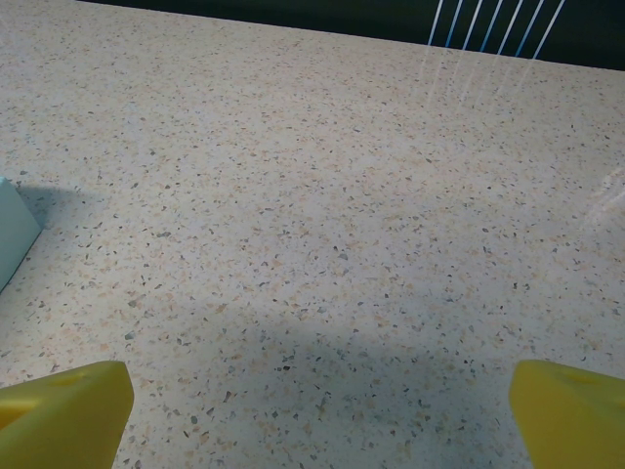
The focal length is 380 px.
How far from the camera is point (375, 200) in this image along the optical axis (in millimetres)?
242

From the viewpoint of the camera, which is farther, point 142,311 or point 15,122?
point 15,122

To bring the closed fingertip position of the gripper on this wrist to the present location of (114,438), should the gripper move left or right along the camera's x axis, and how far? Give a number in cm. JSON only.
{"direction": "left", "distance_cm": 4.8}

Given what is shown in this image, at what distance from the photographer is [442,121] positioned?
0.991 feet

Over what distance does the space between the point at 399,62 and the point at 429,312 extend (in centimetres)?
26.4

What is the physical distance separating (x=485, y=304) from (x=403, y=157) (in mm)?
119

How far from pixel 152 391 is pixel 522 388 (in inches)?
5.61

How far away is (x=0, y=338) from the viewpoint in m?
0.173

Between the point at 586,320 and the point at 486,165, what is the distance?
0.122 meters

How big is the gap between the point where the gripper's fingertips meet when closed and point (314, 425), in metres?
0.078

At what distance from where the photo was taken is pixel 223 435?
0.504ft

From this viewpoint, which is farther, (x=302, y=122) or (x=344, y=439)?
(x=302, y=122)

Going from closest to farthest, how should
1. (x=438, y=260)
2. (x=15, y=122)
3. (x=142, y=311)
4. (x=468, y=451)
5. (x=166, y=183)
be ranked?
(x=468, y=451), (x=142, y=311), (x=438, y=260), (x=166, y=183), (x=15, y=122)

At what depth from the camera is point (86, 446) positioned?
0.256 feet

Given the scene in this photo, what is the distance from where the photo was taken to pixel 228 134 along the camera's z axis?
27.6cm

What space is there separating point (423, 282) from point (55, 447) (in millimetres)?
173

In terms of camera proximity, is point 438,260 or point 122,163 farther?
point 122,163

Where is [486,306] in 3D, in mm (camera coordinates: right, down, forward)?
(90, 35, 199)

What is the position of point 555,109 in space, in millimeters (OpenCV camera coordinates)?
(206, -110, 324)

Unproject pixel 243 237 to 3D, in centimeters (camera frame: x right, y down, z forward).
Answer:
(-4.0, 0.0, 21.7)

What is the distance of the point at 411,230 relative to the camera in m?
0.229

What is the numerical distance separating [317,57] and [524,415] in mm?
343

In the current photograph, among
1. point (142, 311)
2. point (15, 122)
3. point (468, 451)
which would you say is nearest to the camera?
point (468, 451)

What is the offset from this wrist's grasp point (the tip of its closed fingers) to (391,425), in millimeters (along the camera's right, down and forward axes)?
(31, 44, 67)

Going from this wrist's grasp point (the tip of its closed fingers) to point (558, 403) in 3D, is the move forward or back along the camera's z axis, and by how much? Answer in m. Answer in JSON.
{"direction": "back", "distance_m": 0.017}

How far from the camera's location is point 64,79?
12.11 inches

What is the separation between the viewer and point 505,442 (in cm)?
15.8
